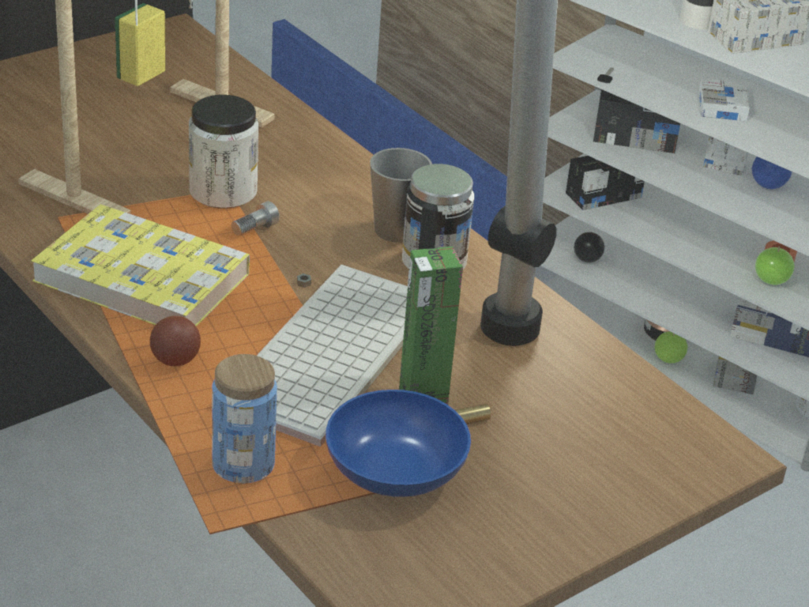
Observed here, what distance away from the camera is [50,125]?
2.29m

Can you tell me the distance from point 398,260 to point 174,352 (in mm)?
360

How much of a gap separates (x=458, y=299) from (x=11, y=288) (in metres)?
1.12

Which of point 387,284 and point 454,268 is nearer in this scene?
point 454,268

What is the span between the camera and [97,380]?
2.87 meters

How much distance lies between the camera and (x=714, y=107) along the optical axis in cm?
272.3

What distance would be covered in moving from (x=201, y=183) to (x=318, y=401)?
0.43 meters

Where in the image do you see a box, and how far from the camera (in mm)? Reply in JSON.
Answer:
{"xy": [430, 322], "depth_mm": 1773}

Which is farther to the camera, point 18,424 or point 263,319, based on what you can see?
point 18,424

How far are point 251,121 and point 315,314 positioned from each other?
0.30 metres

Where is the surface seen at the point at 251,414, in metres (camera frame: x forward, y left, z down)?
(1.665, 0.153, 0.111)

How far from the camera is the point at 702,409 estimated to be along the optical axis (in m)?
1.88

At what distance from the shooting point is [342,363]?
1.87 m

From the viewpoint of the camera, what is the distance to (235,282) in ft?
6.57

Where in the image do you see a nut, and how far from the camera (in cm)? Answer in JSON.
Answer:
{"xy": [303, 280], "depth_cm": 201.5}

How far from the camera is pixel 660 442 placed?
182.9 centimetres

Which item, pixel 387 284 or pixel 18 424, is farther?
pixel 18 424

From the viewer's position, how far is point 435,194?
6.497ft

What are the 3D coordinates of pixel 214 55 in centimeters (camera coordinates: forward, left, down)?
(248.1, 28.3, -36.8)
